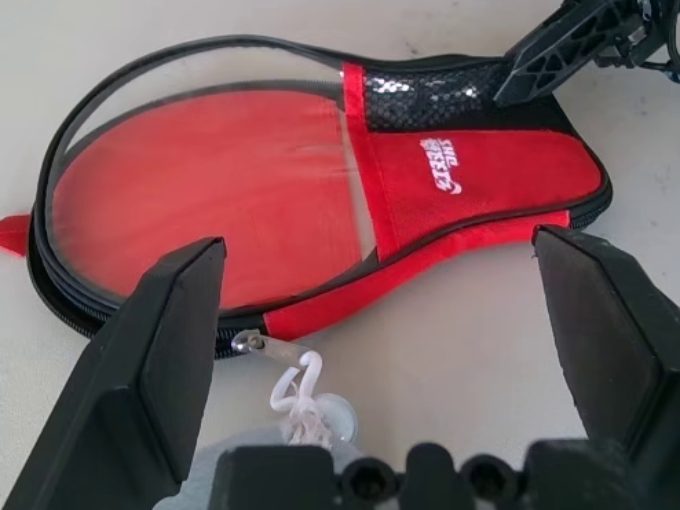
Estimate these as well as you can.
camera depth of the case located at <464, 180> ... 27.6 centimetres.
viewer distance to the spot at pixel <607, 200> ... 27.2 centimetres.
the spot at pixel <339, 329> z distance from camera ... 24.6 centimetres.
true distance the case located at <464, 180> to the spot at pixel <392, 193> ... 3.7 centimetres.
